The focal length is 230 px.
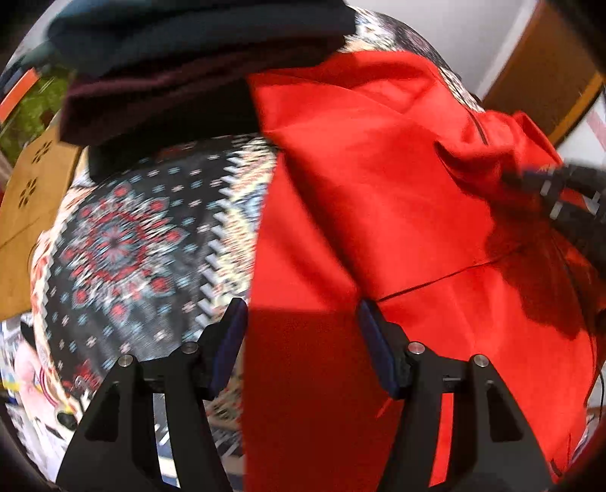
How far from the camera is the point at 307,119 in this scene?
0.512ft

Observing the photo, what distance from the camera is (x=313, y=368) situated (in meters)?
0.12

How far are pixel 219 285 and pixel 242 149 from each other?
4.55 inches

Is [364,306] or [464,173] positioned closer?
[364,306]

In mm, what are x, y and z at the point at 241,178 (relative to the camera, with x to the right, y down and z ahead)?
(-48, -52, 169)

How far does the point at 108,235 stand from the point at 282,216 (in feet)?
0.43

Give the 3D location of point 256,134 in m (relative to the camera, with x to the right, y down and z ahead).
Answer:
(-0.044, -0.102, 0.193)

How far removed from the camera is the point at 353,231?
0.13 m

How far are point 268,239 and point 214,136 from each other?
122 mm

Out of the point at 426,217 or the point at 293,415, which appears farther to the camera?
the point at 426,217

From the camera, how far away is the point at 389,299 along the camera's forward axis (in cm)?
12.0

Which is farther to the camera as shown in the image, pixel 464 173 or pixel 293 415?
pixel 464 173

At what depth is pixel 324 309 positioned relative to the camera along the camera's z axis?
0.13m

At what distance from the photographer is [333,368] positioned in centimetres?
11.4

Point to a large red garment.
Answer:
(379, 197)

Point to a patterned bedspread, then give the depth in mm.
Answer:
(125,242), 128 mm

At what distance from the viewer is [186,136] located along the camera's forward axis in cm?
17.0

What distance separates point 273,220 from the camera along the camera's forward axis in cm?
14.4

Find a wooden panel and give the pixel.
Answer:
(30,197)

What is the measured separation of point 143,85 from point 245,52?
77mm
